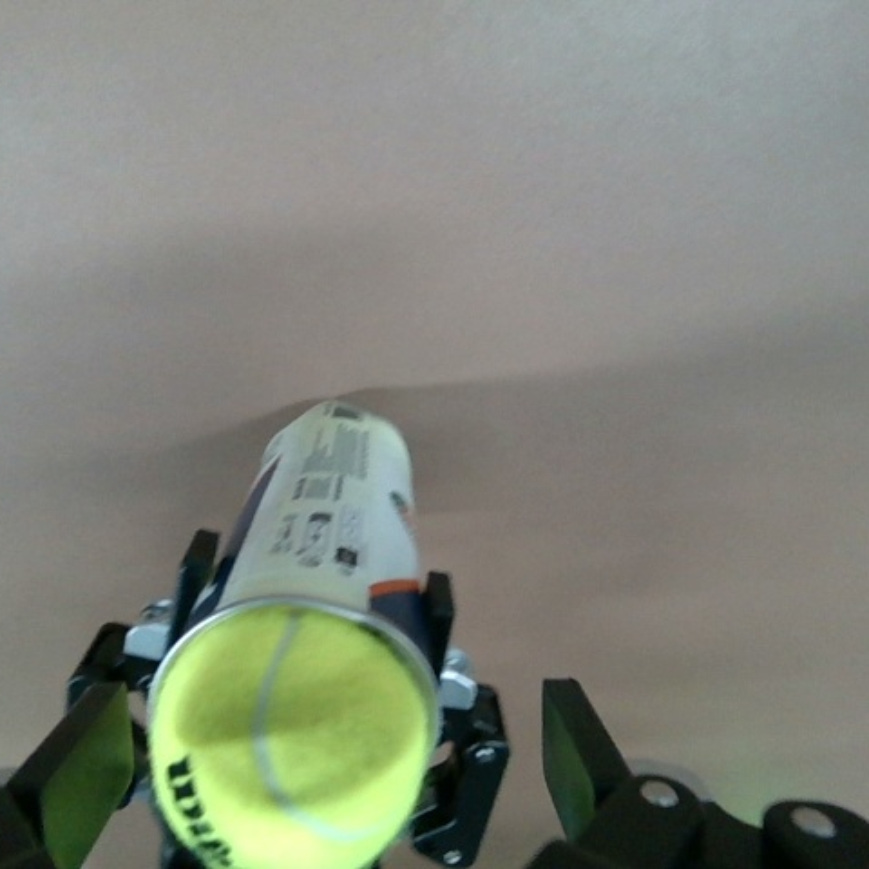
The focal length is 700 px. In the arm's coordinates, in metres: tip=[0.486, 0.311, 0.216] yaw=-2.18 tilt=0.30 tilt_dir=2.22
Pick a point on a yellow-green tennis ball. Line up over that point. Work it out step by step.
Yellow-green tennis ball: at (292, 737)
Going straight down, the gripper lands at: (341, 667)
Error right in the image ≈ -0.010 m
Error up in the image ≈ -0.013 m
Image right, in the arm's axes = (cos(yaw), sin(yaw)) = (cos(-2.18), sin(-2.18)) = (-0.572, -0.820)
Image up, in the arm's axes = (-sin(yaw), cos(yaw)) = (0.820, -0.572)
Move = error right × image right + error up × image up = -0.010 × (-0.572, -0.820) + (-0.013) × (0.820, -0.572) = (-0.005, 0.016) m
Goal = tip + move = (0.486, 0.311) + (-0.005, 0.016) = (0.481, 0.327) m
Distance to move = √((-0.005)² + 0.016²) = 0.017 m
Lined up before moving (within 0.02 m)? 0.017 < 0.02, so yes
